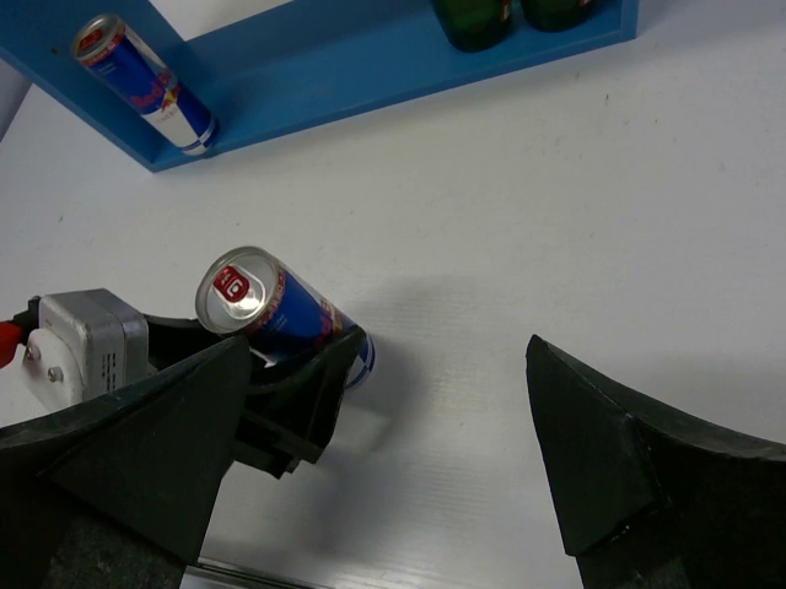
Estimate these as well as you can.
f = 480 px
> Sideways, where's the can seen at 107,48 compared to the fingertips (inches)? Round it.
About 10in to the left.
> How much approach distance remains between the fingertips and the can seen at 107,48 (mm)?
329mm forward.
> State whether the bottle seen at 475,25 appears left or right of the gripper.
Going by the photo, right.
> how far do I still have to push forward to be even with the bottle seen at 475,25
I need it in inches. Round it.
14in from the fingertips.
